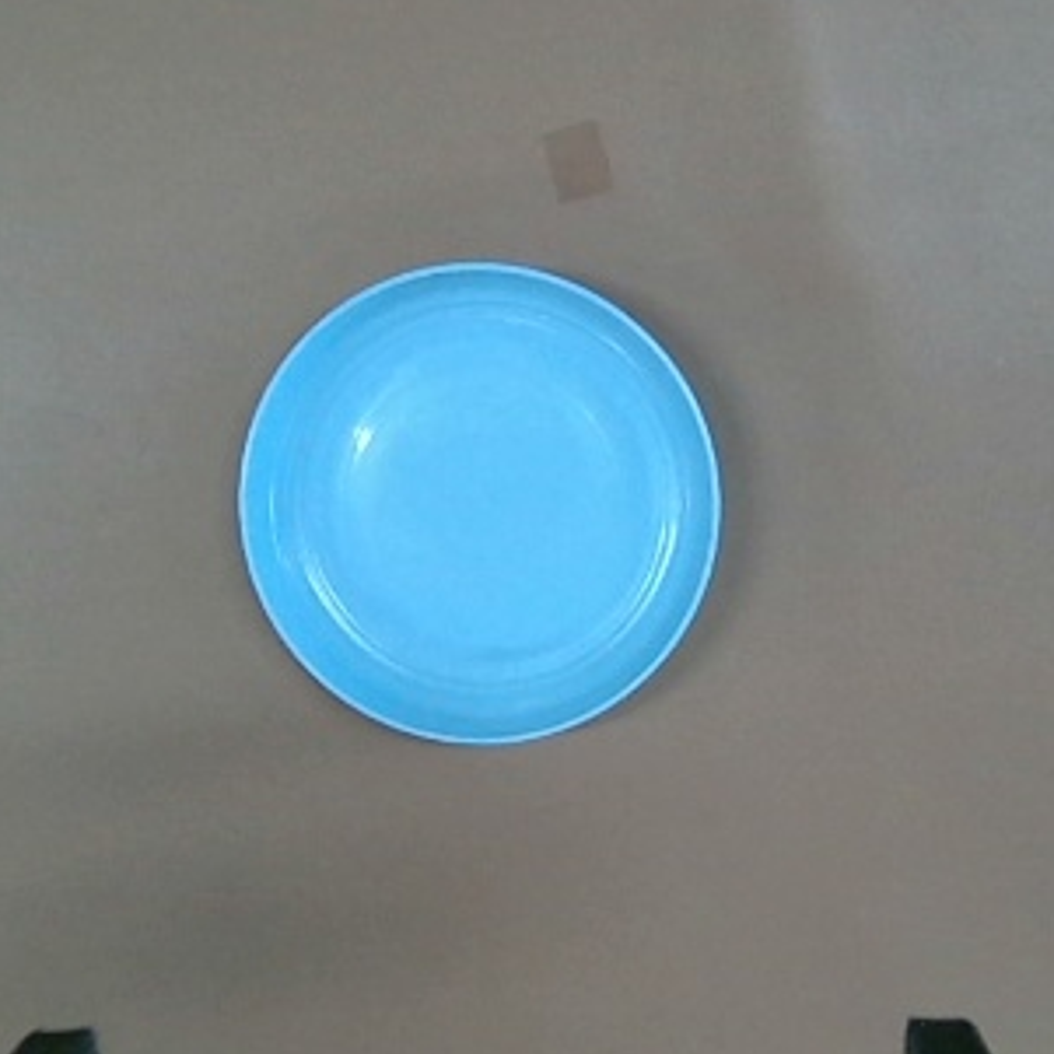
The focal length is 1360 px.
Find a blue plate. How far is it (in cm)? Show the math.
Position in the image: (477, 502)
Endpoints: (239, 504), (723, 504)
Apparent size = 723 − 239 = 484 px
Physical size ≈ 19.9 cm
Depth = focal length × physical size / apparent size = 1360 × 19.9 / 484 = 55.9 cm
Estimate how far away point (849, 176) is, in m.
0.56
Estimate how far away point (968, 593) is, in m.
0.57
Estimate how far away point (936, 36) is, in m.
0.55
